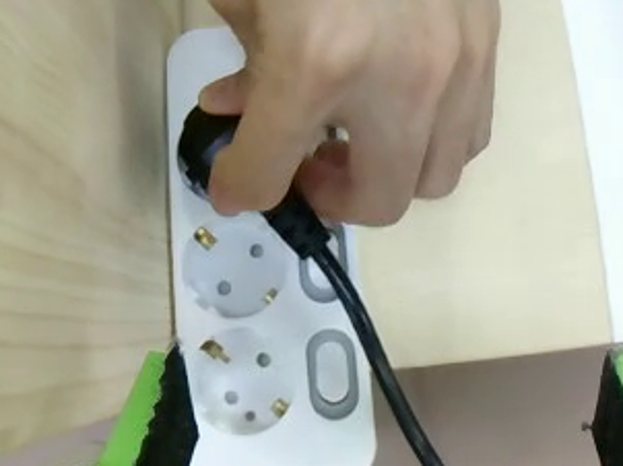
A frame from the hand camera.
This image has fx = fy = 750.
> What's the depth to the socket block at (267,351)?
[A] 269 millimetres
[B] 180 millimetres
A
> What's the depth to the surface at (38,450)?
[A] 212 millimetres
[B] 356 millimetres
B
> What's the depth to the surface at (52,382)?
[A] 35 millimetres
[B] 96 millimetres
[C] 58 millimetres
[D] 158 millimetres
D
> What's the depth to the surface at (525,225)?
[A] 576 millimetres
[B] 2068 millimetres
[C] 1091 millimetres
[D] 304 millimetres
D
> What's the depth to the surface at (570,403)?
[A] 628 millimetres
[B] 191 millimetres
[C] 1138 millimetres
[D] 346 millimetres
D
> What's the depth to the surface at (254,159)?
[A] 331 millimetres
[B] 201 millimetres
B
